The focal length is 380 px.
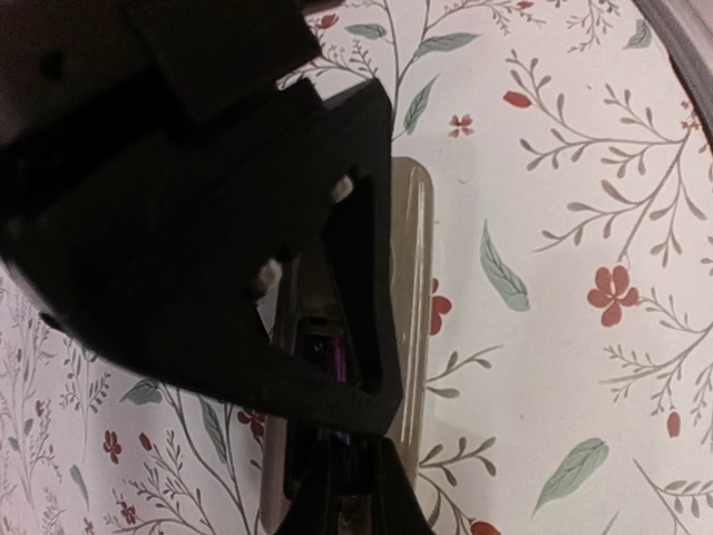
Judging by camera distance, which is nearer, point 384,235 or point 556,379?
point 384,235

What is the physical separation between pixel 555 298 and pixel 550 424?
0.130 ft

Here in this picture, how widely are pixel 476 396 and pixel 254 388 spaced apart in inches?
3.23

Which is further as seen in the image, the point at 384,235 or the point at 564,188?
the point at 564,188

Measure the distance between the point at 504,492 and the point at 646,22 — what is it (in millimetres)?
204

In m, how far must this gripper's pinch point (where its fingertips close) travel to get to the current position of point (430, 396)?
0.033

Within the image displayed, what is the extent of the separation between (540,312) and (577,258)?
22 millimetres

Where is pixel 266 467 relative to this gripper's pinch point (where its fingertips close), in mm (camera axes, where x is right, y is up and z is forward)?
(-27, -12, 10)

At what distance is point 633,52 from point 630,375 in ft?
0.430

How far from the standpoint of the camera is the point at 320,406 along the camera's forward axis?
0.216 feet

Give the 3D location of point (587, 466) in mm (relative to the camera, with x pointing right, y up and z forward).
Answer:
(73, -63, 91)

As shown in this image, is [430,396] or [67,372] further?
[67,372]

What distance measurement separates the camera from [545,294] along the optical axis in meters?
0.109

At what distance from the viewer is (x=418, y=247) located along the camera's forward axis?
110 mm

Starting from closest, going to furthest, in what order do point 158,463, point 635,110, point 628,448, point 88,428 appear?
point 628,448, point 635,110, point 158,463, point 88,428

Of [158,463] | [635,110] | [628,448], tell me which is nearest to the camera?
[628,448]

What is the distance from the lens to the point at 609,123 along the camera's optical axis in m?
0.114

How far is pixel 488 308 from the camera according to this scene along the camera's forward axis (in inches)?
4.51

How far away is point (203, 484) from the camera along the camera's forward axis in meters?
0.131

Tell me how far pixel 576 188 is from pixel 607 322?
0.046 metres

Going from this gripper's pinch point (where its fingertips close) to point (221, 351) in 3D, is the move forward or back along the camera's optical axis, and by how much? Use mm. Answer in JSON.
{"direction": "back", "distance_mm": 50}

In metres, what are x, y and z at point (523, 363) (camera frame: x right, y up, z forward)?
(0.052, -0.031, 0.107)

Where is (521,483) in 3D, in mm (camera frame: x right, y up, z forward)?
(52, -69, 97)

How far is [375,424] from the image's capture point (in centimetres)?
8.6

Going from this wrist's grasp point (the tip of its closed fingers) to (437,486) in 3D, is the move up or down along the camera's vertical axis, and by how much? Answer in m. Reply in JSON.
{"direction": "down", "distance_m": 0.020}

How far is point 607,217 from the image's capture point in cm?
10.7

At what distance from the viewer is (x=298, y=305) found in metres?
0.111
